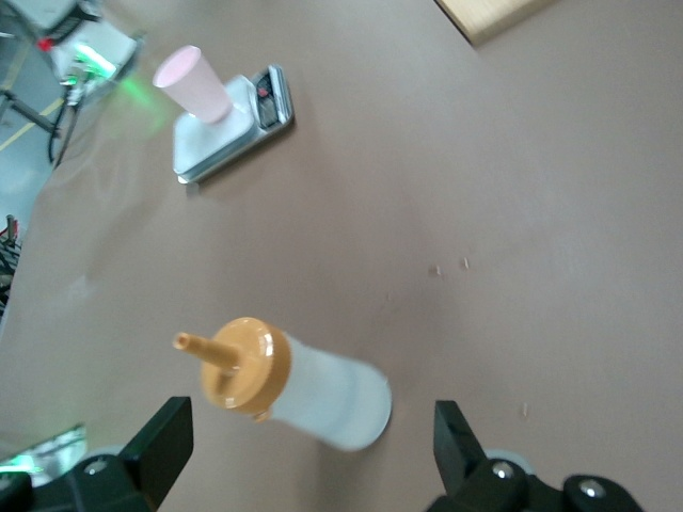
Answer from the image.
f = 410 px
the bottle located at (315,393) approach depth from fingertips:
90 mm
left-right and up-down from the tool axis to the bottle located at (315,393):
6 mm to the left / 35 mm down
